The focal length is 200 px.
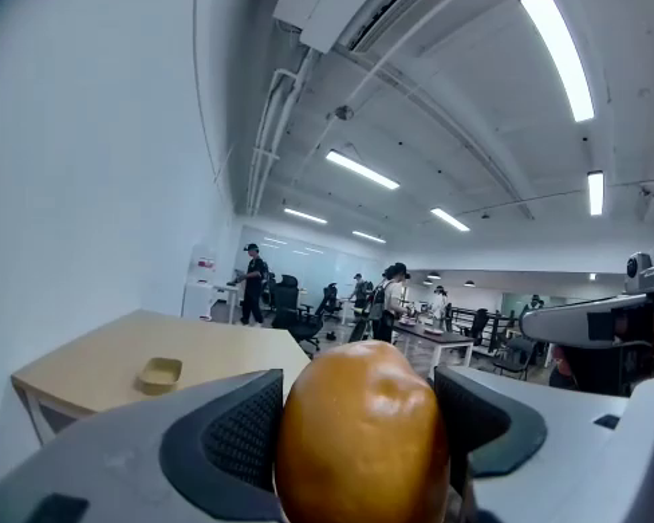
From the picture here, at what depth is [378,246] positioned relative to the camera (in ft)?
18.453

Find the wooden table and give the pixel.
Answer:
(102,360)

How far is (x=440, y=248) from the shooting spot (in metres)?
4.855

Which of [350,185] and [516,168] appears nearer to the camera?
[516,168]

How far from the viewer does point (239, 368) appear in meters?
0.709

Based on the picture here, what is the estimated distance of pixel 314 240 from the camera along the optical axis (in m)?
5.429

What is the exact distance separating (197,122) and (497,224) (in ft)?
18.198

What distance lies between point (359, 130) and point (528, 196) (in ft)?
10.788

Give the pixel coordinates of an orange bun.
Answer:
(362, 453)

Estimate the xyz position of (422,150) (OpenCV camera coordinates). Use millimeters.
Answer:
(1470, -1793, 2781)

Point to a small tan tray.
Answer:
(162, 373)

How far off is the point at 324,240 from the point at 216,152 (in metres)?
3.827

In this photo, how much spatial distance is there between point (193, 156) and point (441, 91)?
241.5 cm

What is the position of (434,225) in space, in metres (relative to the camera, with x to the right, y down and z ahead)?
(2.941, -1.017, 5.040)

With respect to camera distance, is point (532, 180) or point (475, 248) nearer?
point (532, 180)

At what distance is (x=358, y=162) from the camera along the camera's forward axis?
2475mm

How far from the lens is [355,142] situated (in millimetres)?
3084

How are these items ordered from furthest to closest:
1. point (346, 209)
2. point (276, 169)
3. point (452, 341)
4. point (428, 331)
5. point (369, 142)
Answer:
point (346, 209)
point (276, 169)
point (369, 142)
point (428, 331)
point (452, 341)

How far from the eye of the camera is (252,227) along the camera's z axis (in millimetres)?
5101

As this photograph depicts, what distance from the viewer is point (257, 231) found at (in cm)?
513.7
